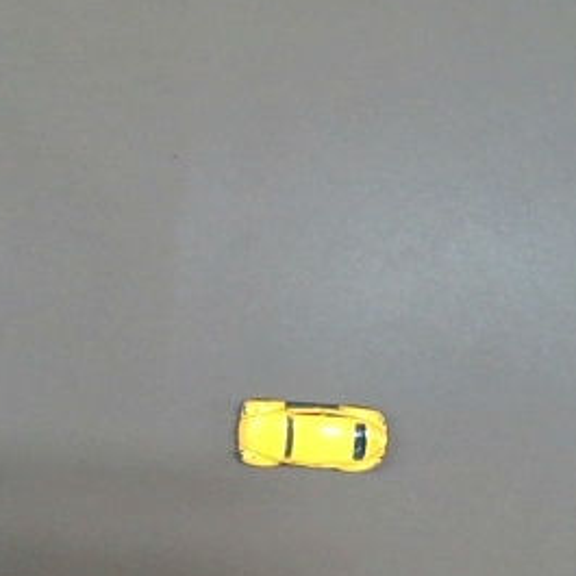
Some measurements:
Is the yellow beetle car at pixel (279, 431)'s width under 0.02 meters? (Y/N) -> N
